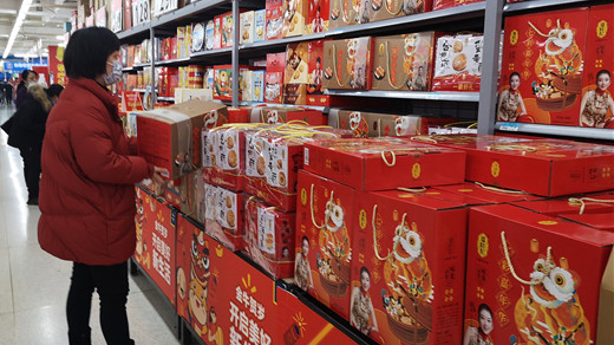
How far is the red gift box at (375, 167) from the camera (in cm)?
175.4
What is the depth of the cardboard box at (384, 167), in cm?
175.4
